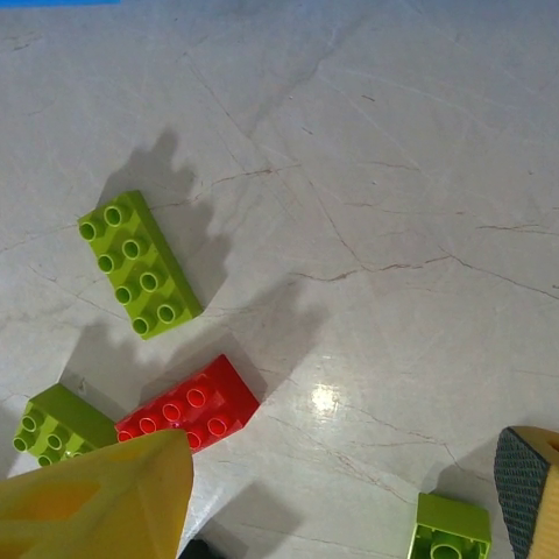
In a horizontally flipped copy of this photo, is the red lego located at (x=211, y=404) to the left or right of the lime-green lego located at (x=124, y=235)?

left

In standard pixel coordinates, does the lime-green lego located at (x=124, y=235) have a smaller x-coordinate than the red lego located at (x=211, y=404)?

yes

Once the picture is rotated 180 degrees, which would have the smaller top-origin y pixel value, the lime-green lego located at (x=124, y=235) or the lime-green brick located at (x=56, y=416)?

the lime-green brick

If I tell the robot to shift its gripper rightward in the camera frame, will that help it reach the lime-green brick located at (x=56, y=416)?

no

